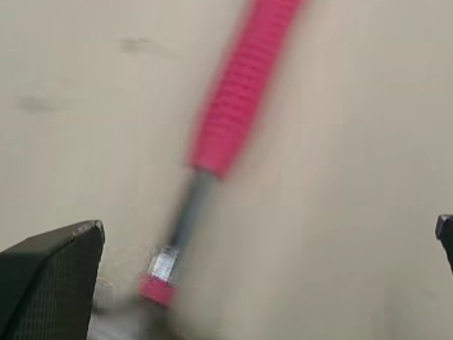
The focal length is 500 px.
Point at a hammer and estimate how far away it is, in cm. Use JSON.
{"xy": [133, 335], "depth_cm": 16.1}
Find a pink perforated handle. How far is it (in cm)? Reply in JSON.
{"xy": [229, 114], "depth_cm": 18.1}
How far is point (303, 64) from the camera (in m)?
0.206
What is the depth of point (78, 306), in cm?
8.8
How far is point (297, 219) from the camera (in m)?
0.181
